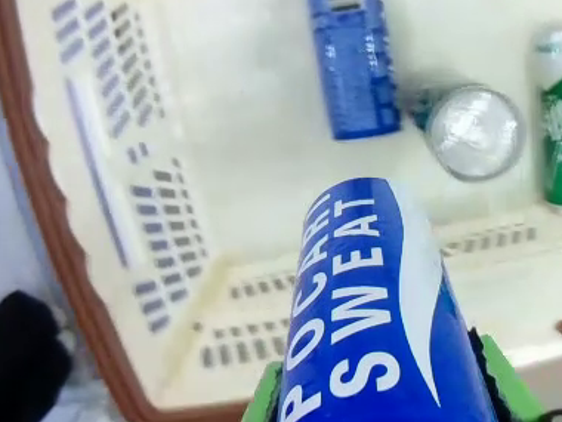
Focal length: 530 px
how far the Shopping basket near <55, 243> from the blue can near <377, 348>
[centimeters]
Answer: Somewhere around 17.6 cm.
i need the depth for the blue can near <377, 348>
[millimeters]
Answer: I'd estimate 111 mm.
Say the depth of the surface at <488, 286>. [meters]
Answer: The depth is 0.295 m.
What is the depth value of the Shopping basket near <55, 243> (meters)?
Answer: Close to 0.234 m.
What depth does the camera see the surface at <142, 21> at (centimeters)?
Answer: It's roughly 36.7 cm from the lens.
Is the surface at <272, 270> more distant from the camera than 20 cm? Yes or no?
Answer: yes
